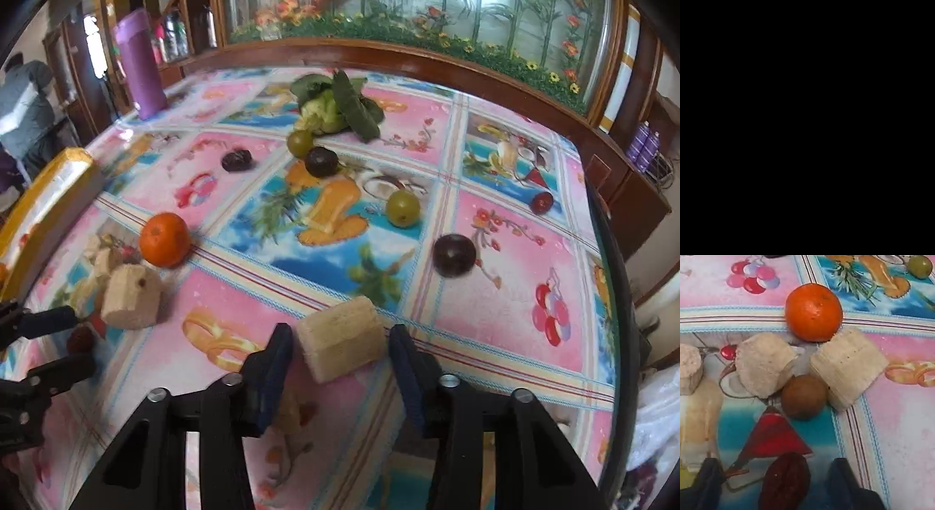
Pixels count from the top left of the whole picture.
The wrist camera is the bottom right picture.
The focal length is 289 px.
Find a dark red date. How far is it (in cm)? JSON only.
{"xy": [783, 492], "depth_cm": 11.1}
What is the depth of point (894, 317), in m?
0.199
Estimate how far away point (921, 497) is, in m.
0.127
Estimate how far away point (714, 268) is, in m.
0.210
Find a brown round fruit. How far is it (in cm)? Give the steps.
Pixel: (804, 396)
Edge pixels: (781, 402), (828, 391)
Apparent span = √((828 - 781)² + (402 - 391)²) = 48 px
Real span ≈ 2.3 cm
Distance from the camera = focal length × real span / apparent span = 289 × 2.3 / 48 = 13.8 cm
